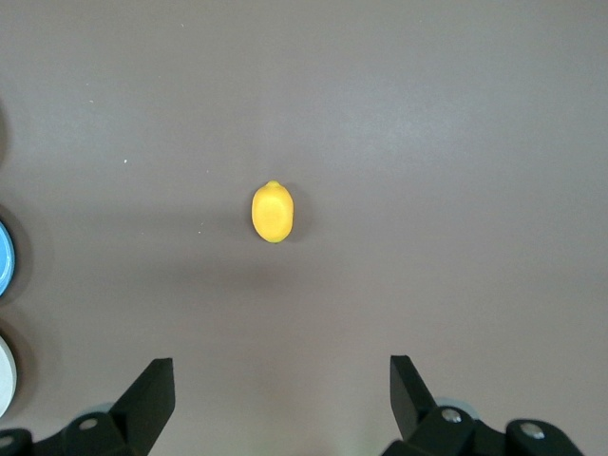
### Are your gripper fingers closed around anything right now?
No, they're open and empty.

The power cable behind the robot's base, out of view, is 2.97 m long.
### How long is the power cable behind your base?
2.97 m

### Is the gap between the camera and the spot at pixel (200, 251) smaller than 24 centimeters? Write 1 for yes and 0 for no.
0

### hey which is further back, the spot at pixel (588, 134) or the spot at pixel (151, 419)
spot at pixel (588, 134)

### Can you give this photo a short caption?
Yellow lemon on a grey surface

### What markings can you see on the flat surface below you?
It is mostly plain grey, with a few tiny pale specks and some soft shadows.

